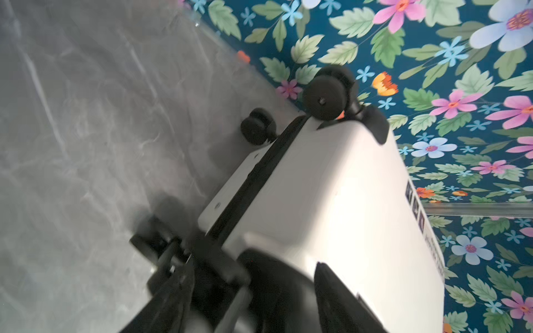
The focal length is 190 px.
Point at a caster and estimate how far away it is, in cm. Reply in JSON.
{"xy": [258, 126], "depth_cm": 35.9}
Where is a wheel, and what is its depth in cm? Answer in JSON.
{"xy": [324, 93], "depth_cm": 22.2}
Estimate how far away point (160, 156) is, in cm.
30.0
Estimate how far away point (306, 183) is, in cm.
17.7
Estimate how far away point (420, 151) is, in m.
0.518
